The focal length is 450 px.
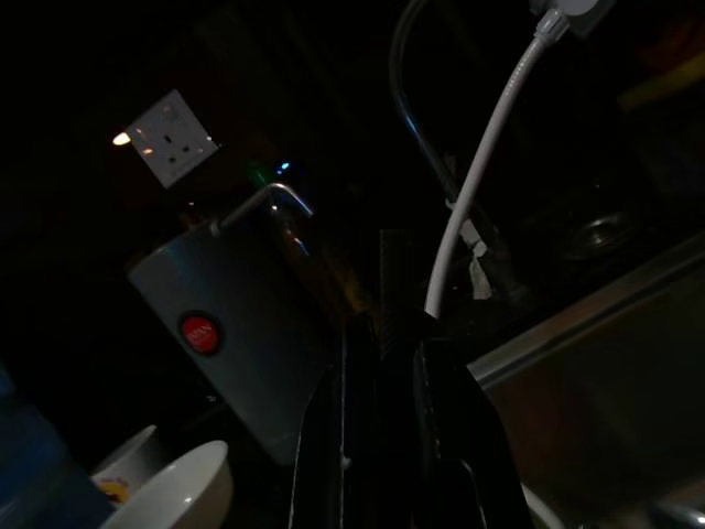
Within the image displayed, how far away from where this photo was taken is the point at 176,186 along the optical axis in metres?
0.544

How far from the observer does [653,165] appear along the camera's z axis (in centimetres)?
45.7

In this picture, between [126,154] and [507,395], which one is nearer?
[507,395]

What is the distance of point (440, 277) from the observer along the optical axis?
0.345 meters

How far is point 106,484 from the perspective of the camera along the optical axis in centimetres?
51.8

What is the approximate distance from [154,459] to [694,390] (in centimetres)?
58.5

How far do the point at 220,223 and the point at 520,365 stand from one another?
31.1cm

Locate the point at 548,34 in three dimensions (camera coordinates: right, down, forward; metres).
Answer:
(0.142, -0.162, 0.323)

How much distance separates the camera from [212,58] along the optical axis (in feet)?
1.666

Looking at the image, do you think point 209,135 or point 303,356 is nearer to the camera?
point 303,356

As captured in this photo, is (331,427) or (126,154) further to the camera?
(126,154)

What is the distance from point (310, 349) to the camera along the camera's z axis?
441mm

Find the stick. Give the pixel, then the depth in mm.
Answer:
(388, 287), 104 mm

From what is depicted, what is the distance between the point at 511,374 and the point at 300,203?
0.260 meters

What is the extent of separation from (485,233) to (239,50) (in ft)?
1.127

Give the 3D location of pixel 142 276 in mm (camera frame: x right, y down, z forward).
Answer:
(-200, 19, 418)

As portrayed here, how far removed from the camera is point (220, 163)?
1.752 ft

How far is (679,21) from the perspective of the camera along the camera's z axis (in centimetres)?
40.1
